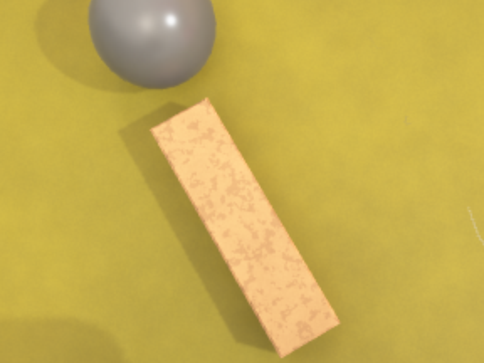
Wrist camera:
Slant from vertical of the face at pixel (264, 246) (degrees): 90
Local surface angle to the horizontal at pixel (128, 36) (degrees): 38
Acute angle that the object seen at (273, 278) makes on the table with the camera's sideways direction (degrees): 60
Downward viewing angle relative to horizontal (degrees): 77
